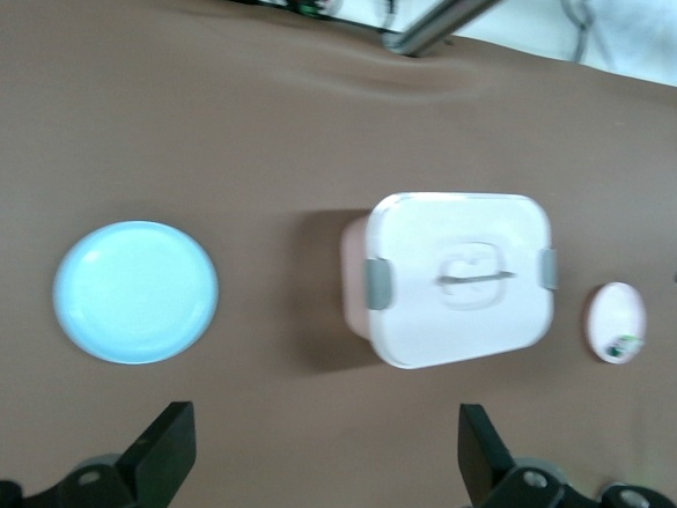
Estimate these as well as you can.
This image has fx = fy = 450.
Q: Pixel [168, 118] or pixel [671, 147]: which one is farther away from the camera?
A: Pixel [671, 147]
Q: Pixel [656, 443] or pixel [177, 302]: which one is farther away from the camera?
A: Pixel [656, 443]
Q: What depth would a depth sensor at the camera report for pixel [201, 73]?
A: Around 0.642 m
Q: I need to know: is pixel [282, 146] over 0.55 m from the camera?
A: Yes
